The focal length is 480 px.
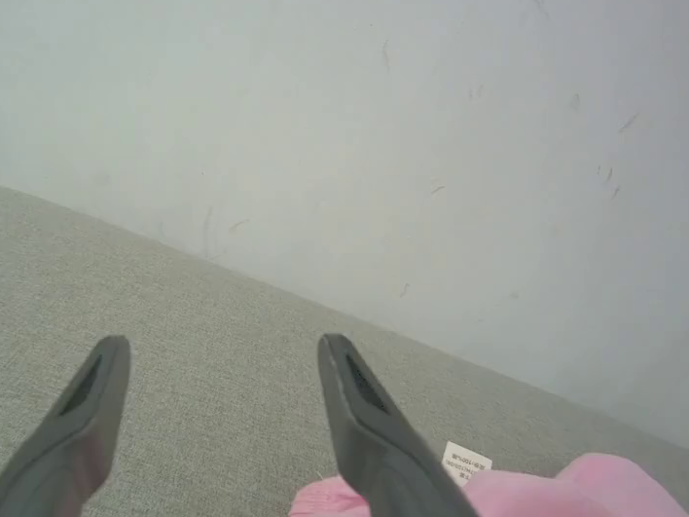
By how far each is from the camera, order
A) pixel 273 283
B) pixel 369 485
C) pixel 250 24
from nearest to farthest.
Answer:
pixel 369 485 → pixel 250 24 → pixel 273 283

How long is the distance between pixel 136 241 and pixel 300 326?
172 mm

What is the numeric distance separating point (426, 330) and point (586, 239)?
0.21 metres

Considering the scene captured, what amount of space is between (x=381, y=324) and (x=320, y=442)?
387 millimetres

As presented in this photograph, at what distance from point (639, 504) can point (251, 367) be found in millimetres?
233

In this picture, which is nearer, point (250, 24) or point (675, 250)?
point (250, 24)

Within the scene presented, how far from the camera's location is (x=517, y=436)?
38.6 centimetres

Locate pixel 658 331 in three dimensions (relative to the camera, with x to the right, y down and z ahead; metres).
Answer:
(0.384, 0.092, 0.677)

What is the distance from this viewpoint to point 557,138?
571 mm

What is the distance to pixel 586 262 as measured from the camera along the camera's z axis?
0.63m

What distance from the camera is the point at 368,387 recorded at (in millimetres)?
91

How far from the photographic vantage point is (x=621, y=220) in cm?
61.3

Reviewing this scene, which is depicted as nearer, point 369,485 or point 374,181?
point 369,485

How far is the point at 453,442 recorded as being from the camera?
1.095 ft

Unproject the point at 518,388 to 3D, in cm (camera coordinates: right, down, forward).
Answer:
(15.7, 12.1, 47.9)

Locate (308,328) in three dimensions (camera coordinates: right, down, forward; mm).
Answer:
(-29, 58, 399)

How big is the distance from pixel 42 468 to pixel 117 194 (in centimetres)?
56.4

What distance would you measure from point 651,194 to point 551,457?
0.36m

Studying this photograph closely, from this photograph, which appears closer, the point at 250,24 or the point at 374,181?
the point at 250,24

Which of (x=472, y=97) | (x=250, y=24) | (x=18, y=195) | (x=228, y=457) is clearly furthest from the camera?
(x=472, y=97)

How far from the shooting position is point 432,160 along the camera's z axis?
572 mm

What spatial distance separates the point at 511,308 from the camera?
65.4 cm

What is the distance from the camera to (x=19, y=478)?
0.06 m
